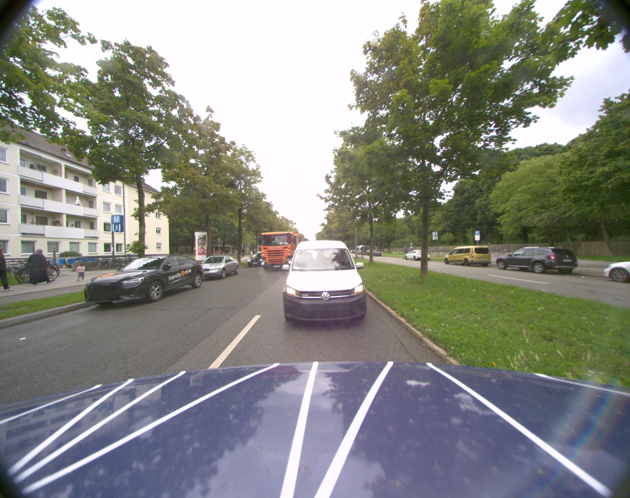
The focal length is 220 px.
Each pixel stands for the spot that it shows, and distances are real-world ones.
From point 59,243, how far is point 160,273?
30238 mm

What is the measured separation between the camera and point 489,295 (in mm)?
6507

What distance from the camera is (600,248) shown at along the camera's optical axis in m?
26.6

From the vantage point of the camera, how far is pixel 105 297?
6.40m

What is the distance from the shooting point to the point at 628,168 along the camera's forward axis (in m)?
12.6

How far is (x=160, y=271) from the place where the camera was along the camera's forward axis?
7.83 meters

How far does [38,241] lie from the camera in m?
23.6

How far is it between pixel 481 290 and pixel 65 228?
39903 mm

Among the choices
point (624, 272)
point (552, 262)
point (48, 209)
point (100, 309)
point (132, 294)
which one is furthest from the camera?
point (48, 209)

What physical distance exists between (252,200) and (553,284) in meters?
21.8

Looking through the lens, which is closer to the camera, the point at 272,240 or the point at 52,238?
the point at 272,240

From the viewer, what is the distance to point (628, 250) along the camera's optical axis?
2433cm

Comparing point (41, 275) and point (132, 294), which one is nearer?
point (132, 294)

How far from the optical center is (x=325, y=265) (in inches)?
285

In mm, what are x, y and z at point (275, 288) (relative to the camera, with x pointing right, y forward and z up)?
(-1806, 9900, -1640)

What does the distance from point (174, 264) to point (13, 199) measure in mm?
27813

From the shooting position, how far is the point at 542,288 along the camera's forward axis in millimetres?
8858

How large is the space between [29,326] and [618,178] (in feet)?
85.4

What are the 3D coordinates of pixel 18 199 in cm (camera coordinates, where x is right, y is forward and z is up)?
(-2960, 2196, 512)

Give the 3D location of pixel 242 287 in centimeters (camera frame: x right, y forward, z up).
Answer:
(-344, 1037, -169)

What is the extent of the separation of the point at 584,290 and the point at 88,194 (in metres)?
45.8

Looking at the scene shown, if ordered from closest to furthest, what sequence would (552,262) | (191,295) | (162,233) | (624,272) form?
(191,295), (624,272), (552,262), (162,233)

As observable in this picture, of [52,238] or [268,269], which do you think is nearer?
[268,269]
